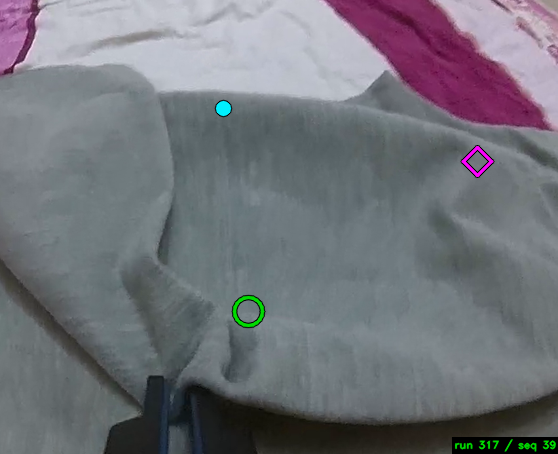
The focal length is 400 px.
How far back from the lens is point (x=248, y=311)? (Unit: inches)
5.6
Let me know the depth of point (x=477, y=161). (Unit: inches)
7.5
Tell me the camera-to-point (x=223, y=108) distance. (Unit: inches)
6.9
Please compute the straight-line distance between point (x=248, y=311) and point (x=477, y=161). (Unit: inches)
5.6
